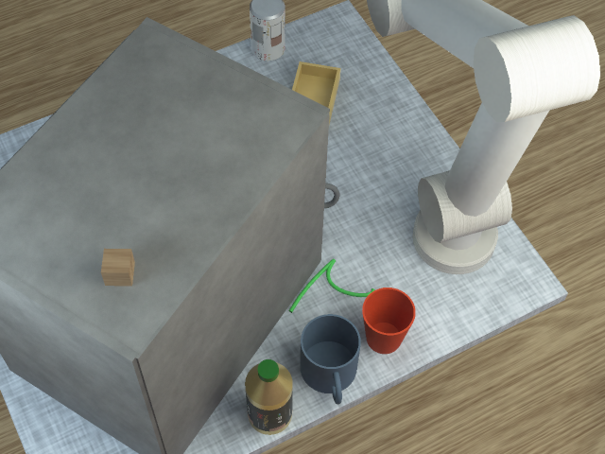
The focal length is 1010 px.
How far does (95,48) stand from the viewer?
124.98 inches

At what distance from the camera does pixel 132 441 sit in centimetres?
150.7

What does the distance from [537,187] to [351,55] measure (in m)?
1.14

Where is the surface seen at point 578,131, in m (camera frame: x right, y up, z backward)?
(0.823, 0.284, -3.028)

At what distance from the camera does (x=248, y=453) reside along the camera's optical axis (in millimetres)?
1554

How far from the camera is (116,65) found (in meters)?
1.42

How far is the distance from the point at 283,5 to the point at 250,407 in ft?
2.54

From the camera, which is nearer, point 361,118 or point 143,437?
point 143,437

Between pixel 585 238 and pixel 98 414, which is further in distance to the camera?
pixel 585 238

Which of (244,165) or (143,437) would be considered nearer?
(244,165)

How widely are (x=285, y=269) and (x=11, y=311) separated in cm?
42.8

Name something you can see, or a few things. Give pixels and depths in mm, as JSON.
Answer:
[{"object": "bottle", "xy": [268, 397], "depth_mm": 1459}]

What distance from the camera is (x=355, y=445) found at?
8.244 feet

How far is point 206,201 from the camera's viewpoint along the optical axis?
4.282 ft

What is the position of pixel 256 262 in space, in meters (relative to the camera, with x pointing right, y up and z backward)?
(-0.064, -0.049, -1.415)

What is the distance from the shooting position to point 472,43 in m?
1.33

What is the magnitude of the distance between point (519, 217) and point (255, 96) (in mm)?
1628

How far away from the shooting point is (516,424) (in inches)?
100.25
